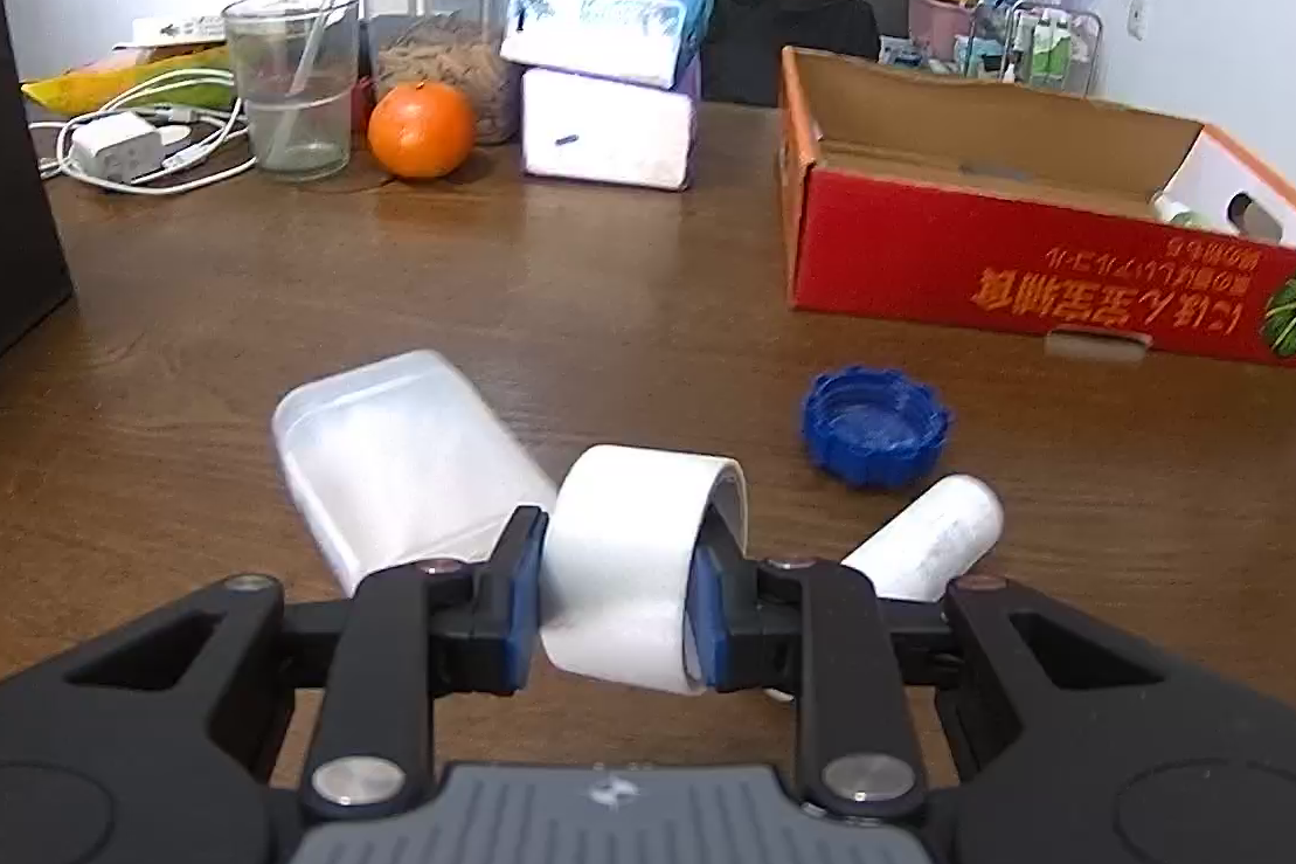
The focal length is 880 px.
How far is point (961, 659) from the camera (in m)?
0.087
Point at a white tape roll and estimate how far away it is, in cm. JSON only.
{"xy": [624, 525], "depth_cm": 12.7}
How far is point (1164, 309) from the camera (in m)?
0.375
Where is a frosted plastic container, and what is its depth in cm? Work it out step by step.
Position in the image: (397, 462)
Edge pixels: (295, 503), (510, 434)
Size in the image = √((510 - 295)² + (503 - 434)²) = 226 px
Actual size ≈ 6.9 cm
Distance from the camera = focal length × actual size / size in the image = 880 × 6.9 / 226 = 26.9 cm
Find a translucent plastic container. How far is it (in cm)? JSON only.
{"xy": [430, 14], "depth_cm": 52.9}
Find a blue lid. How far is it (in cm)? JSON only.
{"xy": [871, 426], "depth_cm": 32.0}
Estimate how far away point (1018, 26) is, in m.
1.861
